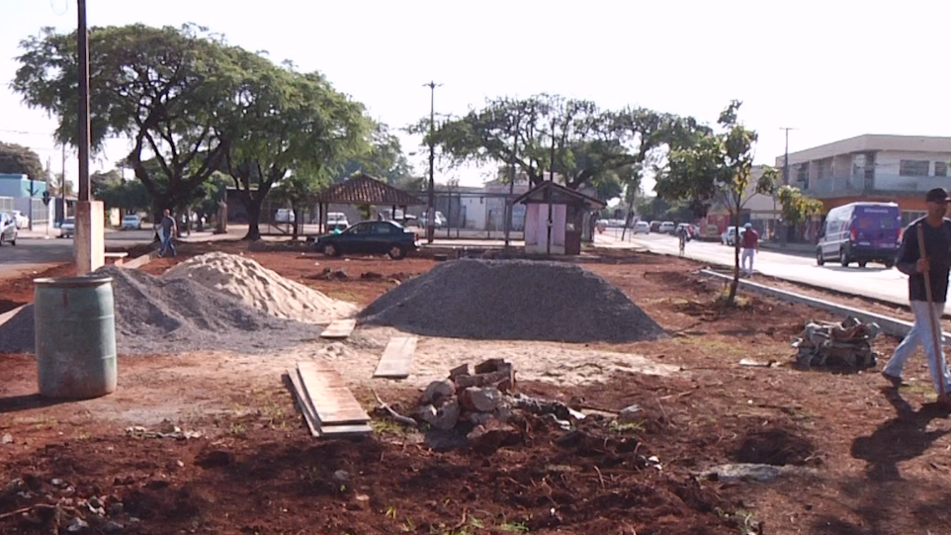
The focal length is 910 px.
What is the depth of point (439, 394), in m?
7.691
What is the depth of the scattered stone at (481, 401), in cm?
721.1
